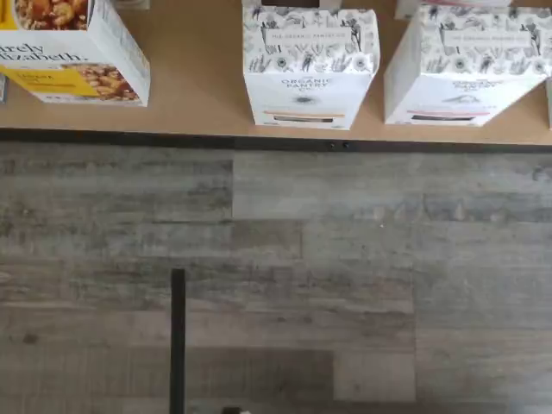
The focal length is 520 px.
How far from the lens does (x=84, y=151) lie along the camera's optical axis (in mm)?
731

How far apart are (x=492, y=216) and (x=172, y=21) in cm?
49.6

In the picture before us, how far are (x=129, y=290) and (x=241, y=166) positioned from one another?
228 millimetres

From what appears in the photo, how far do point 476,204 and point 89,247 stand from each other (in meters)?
0.532

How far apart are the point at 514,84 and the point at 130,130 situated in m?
0.443

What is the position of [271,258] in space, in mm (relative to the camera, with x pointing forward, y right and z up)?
(709, -16, -57)

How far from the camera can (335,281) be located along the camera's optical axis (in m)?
0.704

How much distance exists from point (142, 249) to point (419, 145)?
0.398 m

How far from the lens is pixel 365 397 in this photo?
685mm

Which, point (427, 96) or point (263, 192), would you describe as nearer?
point (427, 96)

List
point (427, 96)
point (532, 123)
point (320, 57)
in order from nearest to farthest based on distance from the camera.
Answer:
point (320, 57), point (427, 96), point (532, 123)

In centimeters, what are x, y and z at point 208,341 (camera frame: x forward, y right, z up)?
(69.9, -10.1, -16.8)

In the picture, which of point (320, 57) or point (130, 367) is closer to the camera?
point (320, 57)

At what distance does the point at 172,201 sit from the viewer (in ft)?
2.365

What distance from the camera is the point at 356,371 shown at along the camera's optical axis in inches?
27.14

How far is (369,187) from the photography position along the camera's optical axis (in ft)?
2.357

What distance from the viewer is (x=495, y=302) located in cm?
69.6

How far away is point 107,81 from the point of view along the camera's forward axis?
57.1 cm

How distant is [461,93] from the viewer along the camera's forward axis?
524 mm

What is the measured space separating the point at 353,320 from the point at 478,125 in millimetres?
295

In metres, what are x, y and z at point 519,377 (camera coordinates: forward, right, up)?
(0.684, 0.309, -0.210)

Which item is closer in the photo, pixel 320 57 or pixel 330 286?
pixel 320 57

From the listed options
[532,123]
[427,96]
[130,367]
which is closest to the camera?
[427,96]
